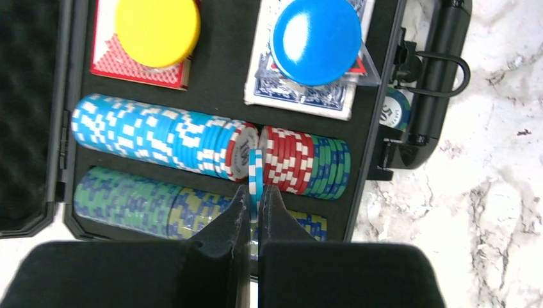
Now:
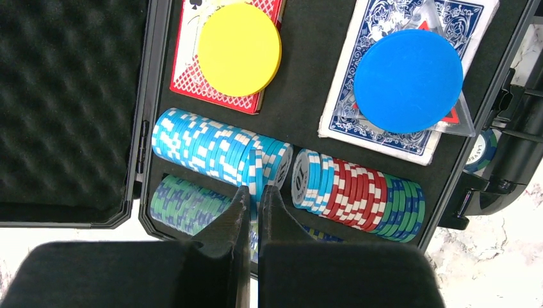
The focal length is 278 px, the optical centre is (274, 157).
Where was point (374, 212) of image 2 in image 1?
[303, 168]
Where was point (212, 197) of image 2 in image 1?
[144, 183]
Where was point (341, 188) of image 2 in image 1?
[269, 147]
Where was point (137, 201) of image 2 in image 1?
[62, 203]
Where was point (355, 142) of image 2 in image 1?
[280, 105]
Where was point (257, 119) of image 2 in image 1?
[185, 96]
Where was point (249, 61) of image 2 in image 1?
[167, 30]
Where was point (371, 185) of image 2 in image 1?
[298, 143]
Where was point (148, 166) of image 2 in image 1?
[73, 161]
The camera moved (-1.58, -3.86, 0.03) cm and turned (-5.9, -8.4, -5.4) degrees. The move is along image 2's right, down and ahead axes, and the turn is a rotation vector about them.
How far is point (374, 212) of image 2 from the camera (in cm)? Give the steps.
Same point in image 1: (303, 168)
Lens distortion: small
Corrected for the turn = (303, 168) rotated by (5.9, 8.4, 5.4) degrees = (345, 144)
Shift in y = 144 - 212 = -68 px
Pixels from centre = 144 - 157 = -13 px
Depth = (focal length × move down - pixels from centre × move ahead) / shift = (278 × (-3.86) - (-13) × 0.03) / (-68) = (-1073.08 - (-0.39)) / (-68) = -1072.69 / (-68) = 15.8 cm
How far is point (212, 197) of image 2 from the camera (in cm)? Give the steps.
Same point in image 1: (144, 183)
Lens distortion: small
Corrected for the turn = (144, 183) rotated by (5.9, 8.4, 5.4) degrees = (191, 144)
Shift in y = 144 - 197 = -53 px
Pixels from centre = 144 - 157 = -13 px
Depth = (focal length × move down - pixels from centre × move ahead) / shift = (278 × (-3.86) - (-13) × 0.03) / (-53) = (-1073.08 - (-0.39)) / (-53) = -1072.69 / (-53) = 20.2 cm
